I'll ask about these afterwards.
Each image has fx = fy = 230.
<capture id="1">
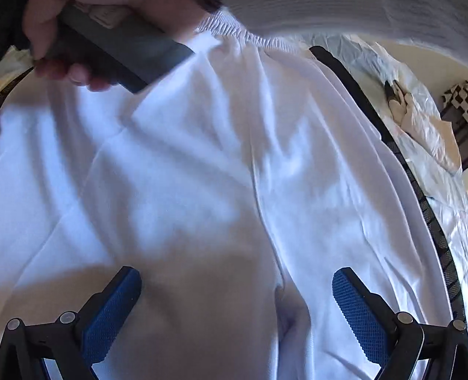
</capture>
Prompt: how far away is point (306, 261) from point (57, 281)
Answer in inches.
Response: ~5.9 in

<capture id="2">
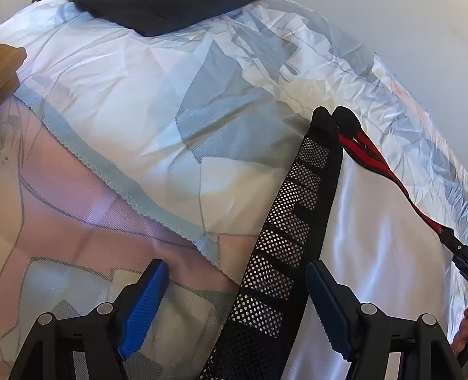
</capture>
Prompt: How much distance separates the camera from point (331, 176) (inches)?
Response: Roughly 6.5 in from the viewpoint.

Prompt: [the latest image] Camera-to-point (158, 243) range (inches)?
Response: Approximately 4.6 in.

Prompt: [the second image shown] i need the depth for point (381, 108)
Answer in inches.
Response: Somewhere near 11.9 in.

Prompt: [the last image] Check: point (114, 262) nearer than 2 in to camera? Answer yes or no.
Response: No.

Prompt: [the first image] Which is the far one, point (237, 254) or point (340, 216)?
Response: Point (340, 216) is the farther one.

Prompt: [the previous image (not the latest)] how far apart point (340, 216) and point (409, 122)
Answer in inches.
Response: About 13.6 in.

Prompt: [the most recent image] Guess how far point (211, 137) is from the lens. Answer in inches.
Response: Roughly 6.5 in from the viewpoint.

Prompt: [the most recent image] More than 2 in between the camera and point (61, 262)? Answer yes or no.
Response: Yes.

